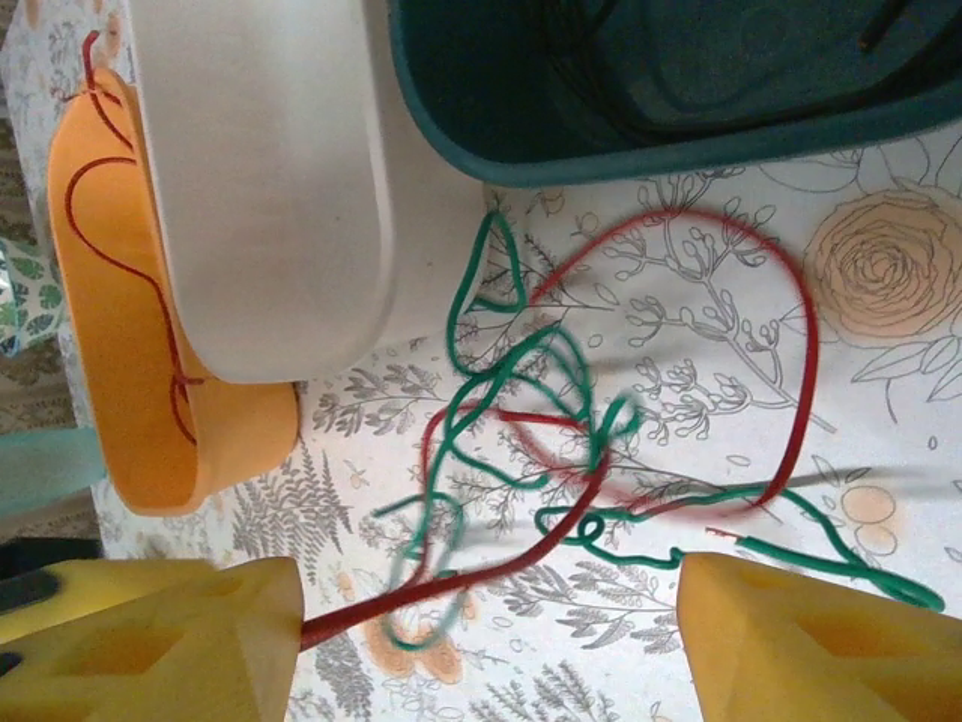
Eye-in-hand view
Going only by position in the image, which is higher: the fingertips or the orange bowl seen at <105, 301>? In the image, the orange bowl seen at <105, 301> appears higher than the fingertips.
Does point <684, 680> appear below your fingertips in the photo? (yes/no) Yes.
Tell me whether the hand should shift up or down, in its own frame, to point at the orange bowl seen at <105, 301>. You'd move down.
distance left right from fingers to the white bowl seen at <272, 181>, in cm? Something like 11.3 cm to the left.
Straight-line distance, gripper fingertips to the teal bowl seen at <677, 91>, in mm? 155 mm away.
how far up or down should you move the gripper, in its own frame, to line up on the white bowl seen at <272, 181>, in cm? The gripper should go 2.6 cm up.
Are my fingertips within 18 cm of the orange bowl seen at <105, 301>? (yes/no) No
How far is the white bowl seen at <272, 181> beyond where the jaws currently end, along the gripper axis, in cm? 25.6 cm or so.
